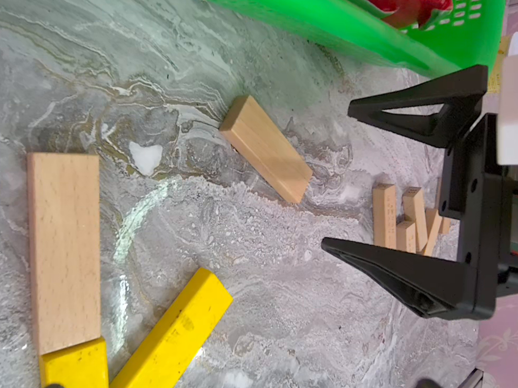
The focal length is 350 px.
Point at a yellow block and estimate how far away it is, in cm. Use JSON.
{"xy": [159, 361], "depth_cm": 21.1}
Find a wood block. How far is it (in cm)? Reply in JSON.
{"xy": [250, 129], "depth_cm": 24.2}
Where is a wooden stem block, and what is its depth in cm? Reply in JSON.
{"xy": [383, 195], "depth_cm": 37.8}
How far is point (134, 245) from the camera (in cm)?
21.0
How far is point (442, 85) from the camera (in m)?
0.216
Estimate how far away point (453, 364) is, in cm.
63.5
